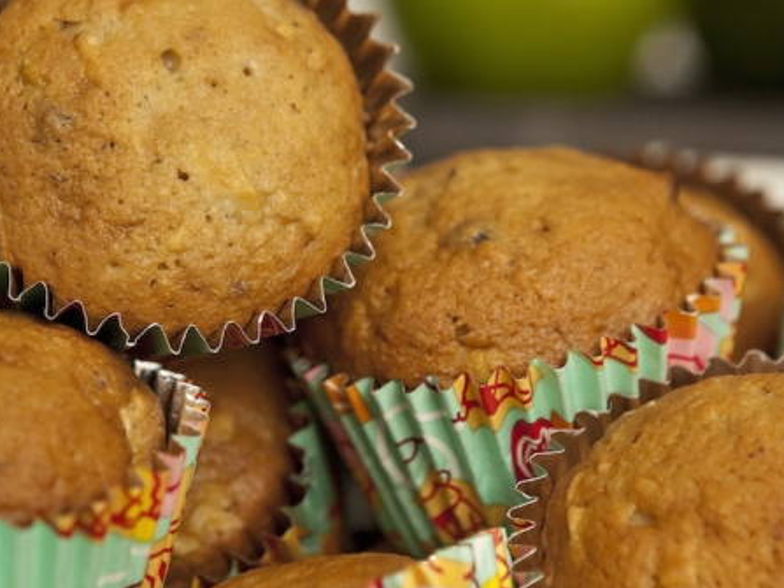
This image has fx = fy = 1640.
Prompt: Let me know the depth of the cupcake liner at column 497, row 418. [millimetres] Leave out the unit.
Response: 241

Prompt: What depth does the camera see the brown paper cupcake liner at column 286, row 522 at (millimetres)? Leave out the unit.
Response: 253

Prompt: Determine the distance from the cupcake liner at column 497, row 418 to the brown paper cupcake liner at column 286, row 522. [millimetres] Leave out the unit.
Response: 38

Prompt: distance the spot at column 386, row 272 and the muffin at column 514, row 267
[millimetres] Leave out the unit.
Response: 20

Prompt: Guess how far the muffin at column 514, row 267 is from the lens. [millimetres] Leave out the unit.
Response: 246

